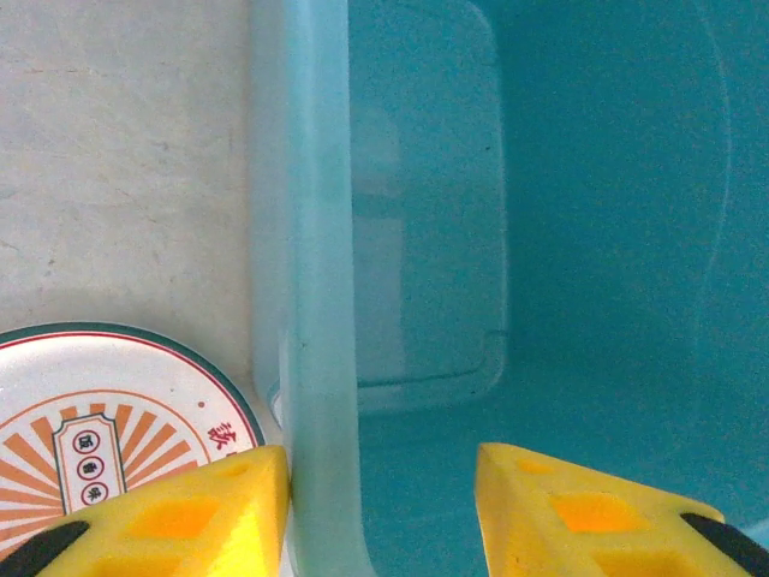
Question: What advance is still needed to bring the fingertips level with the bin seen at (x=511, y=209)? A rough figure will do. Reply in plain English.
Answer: Roughly 252 mm ahead of the tips.

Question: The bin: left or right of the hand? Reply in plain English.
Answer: For the bin, it's right.

